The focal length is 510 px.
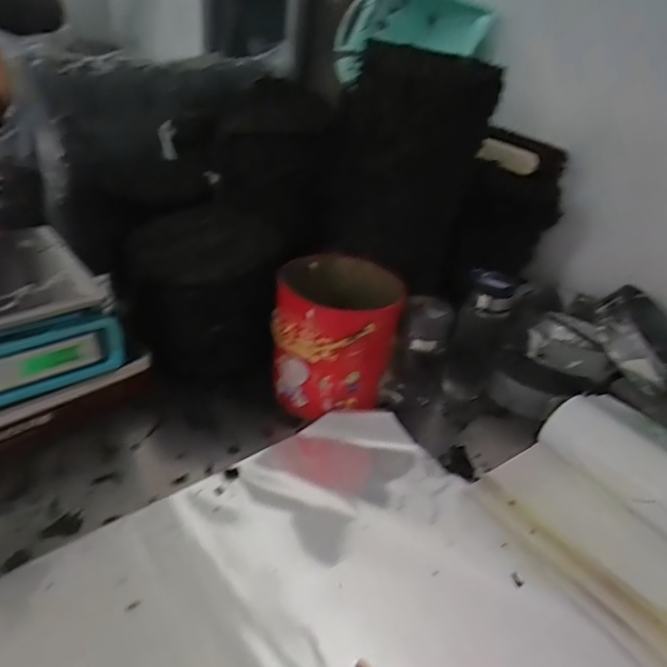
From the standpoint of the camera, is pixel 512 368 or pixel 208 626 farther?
pixel 512 368

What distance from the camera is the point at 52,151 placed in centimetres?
145.1

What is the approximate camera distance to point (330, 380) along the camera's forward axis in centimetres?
70.5

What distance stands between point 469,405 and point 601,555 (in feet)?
0.870

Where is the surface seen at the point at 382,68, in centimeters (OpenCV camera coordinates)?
(6.7, -36.4, 70.7)

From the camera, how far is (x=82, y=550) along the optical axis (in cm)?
51.0

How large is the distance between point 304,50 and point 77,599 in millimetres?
1796

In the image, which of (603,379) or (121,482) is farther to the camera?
(603,379)

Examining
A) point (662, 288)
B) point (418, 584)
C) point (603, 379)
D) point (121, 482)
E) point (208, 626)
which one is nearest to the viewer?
point (208, 626)

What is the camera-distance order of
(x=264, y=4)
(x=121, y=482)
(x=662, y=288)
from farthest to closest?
1. (x=264, y=4)
2. (x=662, y=288)
3. (x=121, y=482)

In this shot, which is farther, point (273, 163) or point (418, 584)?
point (273, 163)

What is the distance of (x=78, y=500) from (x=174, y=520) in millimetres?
129

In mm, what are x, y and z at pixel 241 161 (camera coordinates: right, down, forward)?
(-149, -279, 832)

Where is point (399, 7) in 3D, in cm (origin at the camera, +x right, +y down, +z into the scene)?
(15.8, -78.3, 123.4)

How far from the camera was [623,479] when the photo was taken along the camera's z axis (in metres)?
0.679

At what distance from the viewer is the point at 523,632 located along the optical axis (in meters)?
0.516

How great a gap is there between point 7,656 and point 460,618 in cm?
41.1

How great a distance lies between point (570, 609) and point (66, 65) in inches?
63.77

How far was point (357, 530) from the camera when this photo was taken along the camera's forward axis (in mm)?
583

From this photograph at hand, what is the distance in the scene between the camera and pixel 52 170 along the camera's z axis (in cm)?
146.6

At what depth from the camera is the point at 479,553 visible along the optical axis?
1.889ft

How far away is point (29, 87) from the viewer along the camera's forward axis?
54.93 inches

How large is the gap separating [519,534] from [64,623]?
0.474 m
